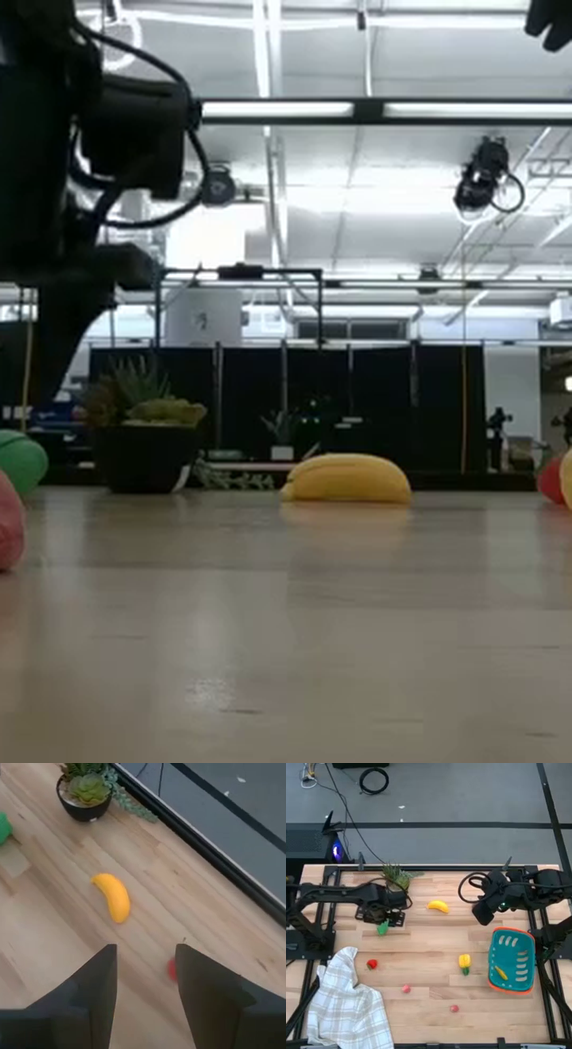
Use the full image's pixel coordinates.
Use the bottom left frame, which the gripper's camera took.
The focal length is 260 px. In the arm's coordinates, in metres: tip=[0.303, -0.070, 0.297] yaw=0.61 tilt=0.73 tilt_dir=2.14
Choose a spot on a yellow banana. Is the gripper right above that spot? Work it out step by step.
Yellow banana: pixel (114, 896)
Spot straight below the gripper: (125, 992)
Error right in the image ≈ -0.019 m
Error up in the image ≈ 0.149 m
Image right, in the arm's axes = (cos(yaw), sin(yaw)) = (cos(0.61), sin(0.61)) = (0.820, 0.573)
Image up, in the arm's axes = (-sin(yaw), cos(yaw)) = (-0.573, 0.820)
Move = error right × image right + error up × image up = -0.019 × (0.820, 0.573) + 0.149 × (-0.573, 0.820) = (-0.101, 0.111) m
Target = tip + move = (0.303, -0.070) + (-0.101, 0.111) = (0.202, 0.041) m
Distance to move = √((-0.101)² + 0.111²) = 0.150 m
Lined up (within 0.02 m)? 0.150 ≥ 0.02, so no
